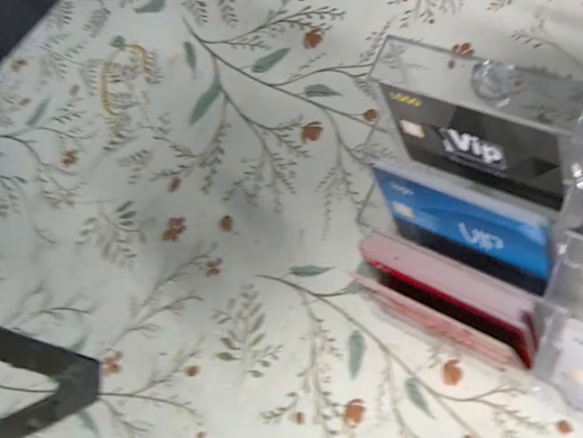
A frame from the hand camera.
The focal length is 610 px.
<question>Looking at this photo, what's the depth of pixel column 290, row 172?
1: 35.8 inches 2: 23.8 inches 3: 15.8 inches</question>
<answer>3</answer>
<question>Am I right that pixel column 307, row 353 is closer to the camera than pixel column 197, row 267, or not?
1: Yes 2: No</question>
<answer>1</answer>
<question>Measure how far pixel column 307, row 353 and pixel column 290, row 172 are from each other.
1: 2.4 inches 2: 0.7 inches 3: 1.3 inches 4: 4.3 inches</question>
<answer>4</answer>
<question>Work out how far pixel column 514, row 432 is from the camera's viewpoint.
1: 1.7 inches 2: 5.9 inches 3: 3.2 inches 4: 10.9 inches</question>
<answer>4</answer>
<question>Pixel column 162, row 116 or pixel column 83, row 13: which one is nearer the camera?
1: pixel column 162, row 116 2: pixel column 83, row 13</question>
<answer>1</answer>
